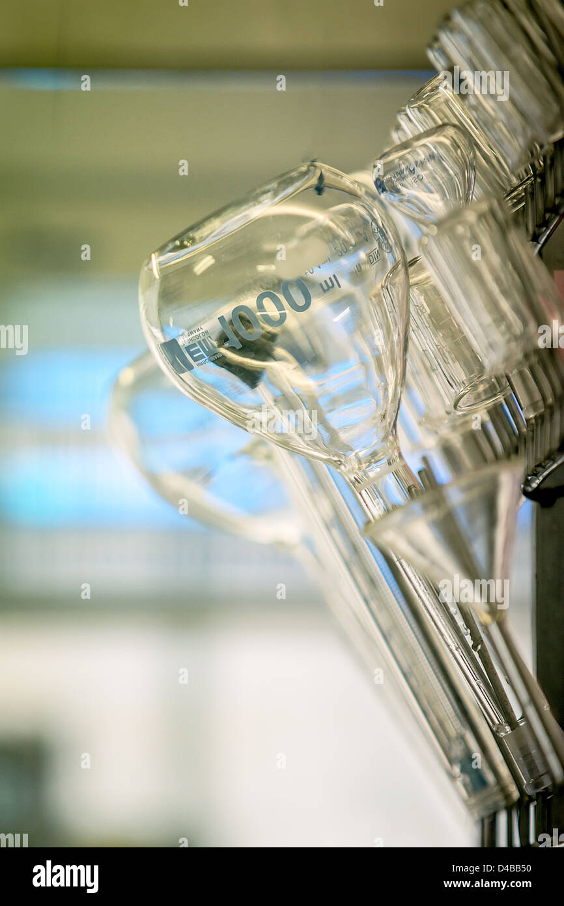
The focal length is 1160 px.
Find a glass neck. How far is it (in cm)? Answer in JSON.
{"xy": [384, 483], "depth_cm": 51.8}
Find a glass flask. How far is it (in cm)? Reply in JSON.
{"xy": [308, 353], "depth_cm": 50.5}
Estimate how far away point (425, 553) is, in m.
0.48
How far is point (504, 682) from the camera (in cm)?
51.1
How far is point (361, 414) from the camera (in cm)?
51.4
